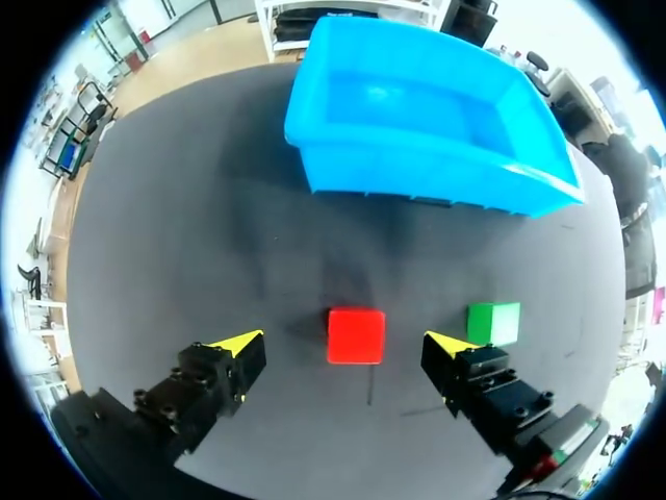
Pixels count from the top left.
Operator: What's the camera depth reading for the green cube at (494, 324), in m?
Robot: Approx. 0.112 meters.
Operator: Looking at this photo, what's the depth of the blue box at (416, 172), in m?
Robot: Approx. 0.113 meters.
Operator: Can you tell how far the spot at (327, 399) is from the camera, in m?
Robot: Approx. 0.127 meters.
Operator: I want the one farther from the camera, the spot at (518, 259) or the red cube at (356, 335).
Robot: The spot at (518, 259).
